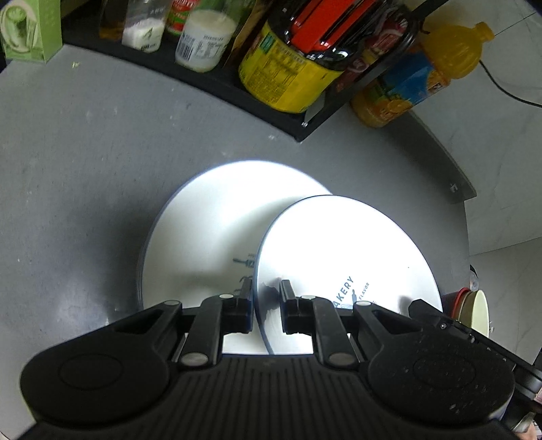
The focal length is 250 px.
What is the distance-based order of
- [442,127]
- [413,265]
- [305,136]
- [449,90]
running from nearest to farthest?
[413,265] → [305,136] → [449,90] → [442,127]

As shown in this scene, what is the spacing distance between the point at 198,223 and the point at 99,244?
0.088 meters

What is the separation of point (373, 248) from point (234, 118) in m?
0.193

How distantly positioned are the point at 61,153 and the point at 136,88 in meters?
0.103

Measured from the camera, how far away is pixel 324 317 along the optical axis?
8.5 cm

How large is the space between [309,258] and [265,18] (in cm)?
25.0

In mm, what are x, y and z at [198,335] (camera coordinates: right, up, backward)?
(-23, -34, -72)

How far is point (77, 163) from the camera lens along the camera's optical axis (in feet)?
0.549

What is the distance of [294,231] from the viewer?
17.0 centimetres

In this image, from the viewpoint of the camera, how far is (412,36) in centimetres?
13.9

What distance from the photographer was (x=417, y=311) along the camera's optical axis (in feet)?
0.559

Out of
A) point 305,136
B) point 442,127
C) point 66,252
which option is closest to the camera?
point 66,252

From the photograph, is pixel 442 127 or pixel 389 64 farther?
pixel 442 127

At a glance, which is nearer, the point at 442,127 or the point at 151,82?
the point at 151,82

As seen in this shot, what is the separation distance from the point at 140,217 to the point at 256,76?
0.574 feet

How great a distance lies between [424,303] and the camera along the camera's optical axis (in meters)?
0.169

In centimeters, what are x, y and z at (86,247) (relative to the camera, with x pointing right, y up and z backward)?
(-14.6, -1.6, -16.1)

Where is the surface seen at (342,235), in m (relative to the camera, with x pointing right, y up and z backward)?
(0.055, -0.006, -0.186)

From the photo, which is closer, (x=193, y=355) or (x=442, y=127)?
(x=193, y=355)

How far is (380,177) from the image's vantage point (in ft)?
1.171

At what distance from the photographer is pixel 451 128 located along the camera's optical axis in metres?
0.401

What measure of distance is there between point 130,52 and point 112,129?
0.326 ft

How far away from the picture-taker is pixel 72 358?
4.8cm
